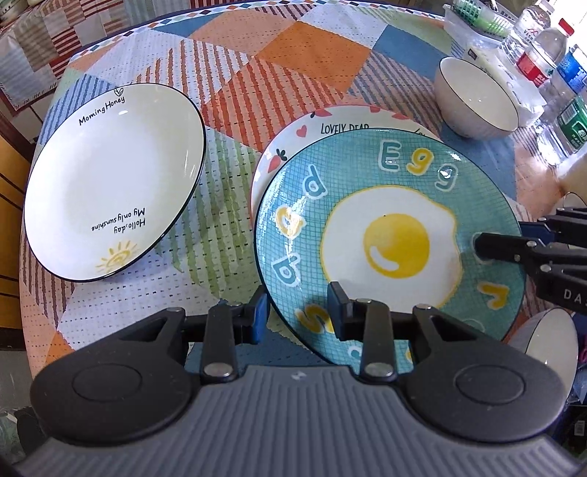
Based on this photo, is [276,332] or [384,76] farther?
[384,76]

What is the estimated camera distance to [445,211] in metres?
0.19

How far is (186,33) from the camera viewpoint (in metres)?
0.31

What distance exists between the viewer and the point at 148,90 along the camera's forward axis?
22.4cm

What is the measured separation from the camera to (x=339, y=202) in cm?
19.1

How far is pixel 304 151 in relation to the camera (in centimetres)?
18.3

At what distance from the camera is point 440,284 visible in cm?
17.2

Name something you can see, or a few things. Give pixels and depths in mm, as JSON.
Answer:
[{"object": "egg plate", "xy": [388, 235], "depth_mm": 188}, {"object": "white plate", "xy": [109, 183], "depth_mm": 212}, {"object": "heart plate", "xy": [330, 126], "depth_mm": 226}]

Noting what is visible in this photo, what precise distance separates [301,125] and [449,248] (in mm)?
154

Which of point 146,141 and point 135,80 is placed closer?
point 146,141

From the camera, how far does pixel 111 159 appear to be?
0.22 metres

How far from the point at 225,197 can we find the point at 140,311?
0.387 feet

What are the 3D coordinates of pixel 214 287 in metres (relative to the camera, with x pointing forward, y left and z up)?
(0.198, 0.062, -0.046)

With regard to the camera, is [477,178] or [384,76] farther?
[384,76]

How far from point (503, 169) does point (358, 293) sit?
273 millimetres

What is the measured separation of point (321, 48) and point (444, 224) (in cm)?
27.9

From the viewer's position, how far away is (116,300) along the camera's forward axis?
0.602 ft

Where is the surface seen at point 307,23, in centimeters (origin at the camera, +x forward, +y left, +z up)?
(33.3, -1.6, 30.9)
